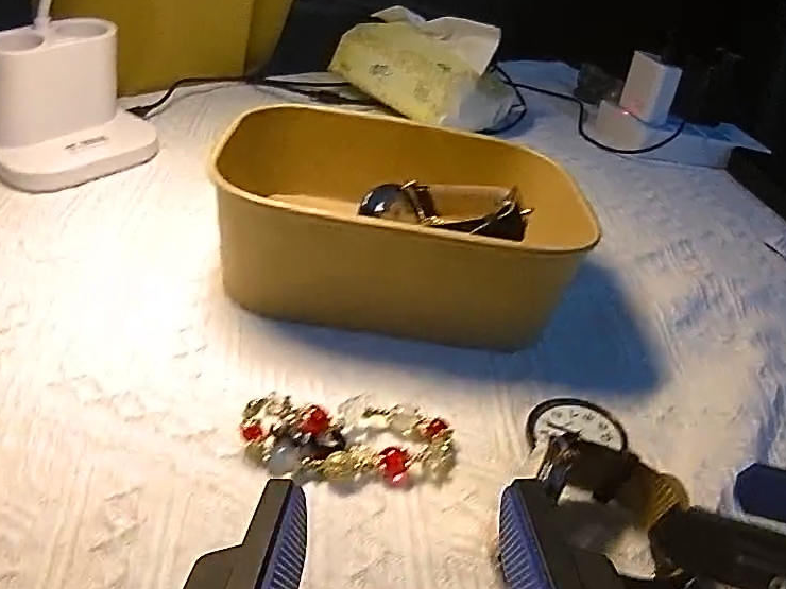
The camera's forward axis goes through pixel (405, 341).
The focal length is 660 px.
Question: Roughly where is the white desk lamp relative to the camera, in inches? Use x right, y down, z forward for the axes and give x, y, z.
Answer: [-8.1, -4.6, 13.2]

